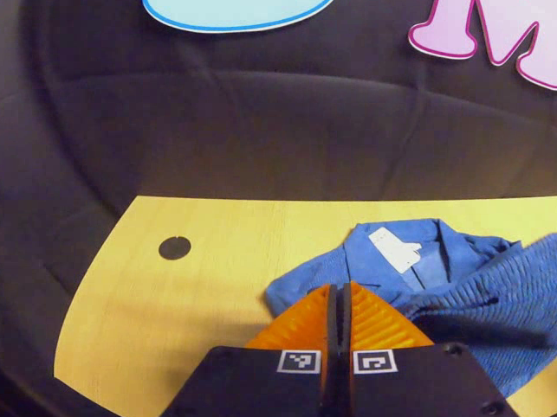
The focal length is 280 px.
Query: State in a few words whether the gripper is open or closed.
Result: Closed
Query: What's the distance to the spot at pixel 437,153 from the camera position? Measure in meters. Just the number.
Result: 0.427
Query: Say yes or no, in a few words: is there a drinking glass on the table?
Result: No, there isn't.
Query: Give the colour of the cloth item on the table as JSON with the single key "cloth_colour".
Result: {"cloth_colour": "blue"}
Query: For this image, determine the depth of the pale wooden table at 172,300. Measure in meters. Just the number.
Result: 0.353
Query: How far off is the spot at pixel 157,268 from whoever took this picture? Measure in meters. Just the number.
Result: 0.401
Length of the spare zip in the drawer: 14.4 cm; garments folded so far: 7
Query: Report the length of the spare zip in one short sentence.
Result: The spare zip is 14.4 cm long.
